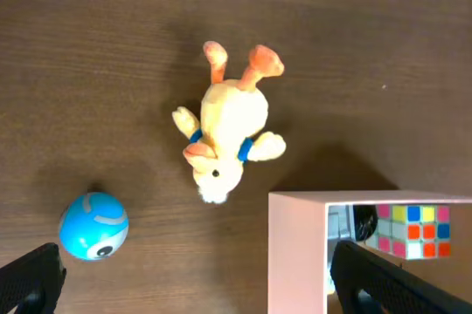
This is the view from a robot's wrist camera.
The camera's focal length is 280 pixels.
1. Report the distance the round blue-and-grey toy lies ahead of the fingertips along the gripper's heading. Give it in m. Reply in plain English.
I'd say 0.12 meters.
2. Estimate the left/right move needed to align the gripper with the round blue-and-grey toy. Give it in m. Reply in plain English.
That's 0.09 meters to the left.
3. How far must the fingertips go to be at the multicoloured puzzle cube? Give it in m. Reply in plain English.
Around 0.30 meters to the multicoloured puzzle cube.
